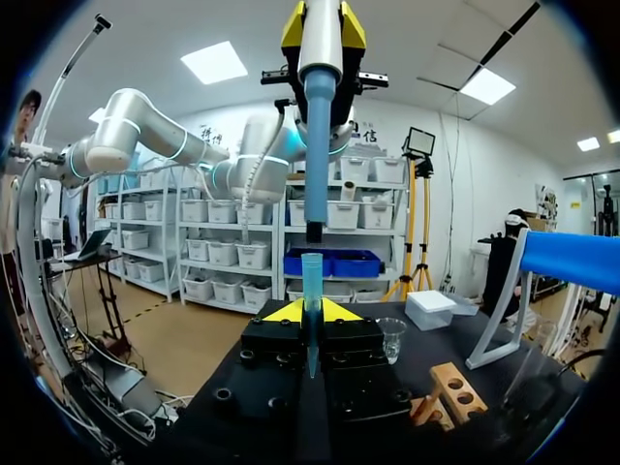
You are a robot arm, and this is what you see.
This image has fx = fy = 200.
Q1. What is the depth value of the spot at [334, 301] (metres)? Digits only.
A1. 1.81

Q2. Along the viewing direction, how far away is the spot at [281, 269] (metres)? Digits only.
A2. 1.81

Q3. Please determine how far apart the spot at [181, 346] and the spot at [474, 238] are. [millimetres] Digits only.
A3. 3505

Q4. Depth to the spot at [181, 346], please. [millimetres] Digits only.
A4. 1172

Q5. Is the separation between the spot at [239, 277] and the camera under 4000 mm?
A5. Yes.

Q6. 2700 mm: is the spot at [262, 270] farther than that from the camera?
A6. No.

